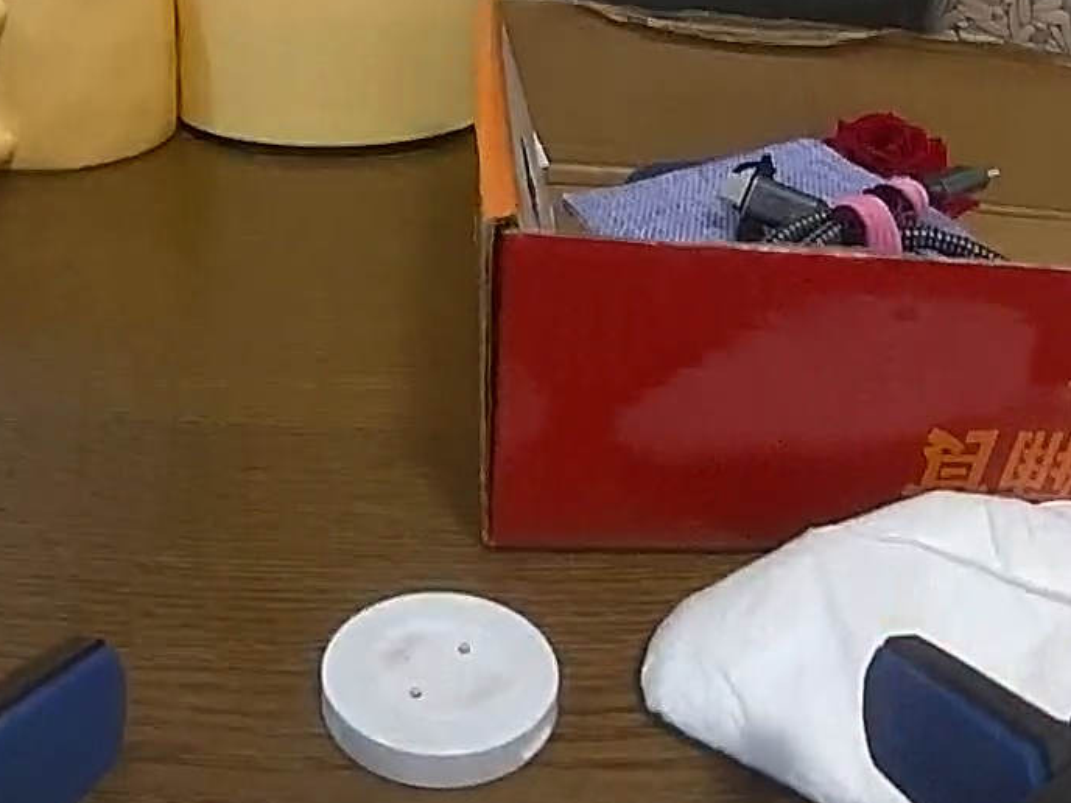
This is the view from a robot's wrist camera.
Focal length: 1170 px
[request] Not the length, the width: how wide is the white round disc at (438,685)? No need to be exact.
[reply] ~40 mm
[request] Which object, the yellow mug or the cardboard box at (671,397), has more distance to the camera?
[reply] the yellow mug
[request] How far away does the white round disc at (438,685) sit from the point where this was shot? No need to be exact.
[reply] ~190 mm
[request] Give an estimate of the distance between the white round disc at (438,685) and the yellow mug at (49,61). No need to be exact.
[reply] ~319 mm
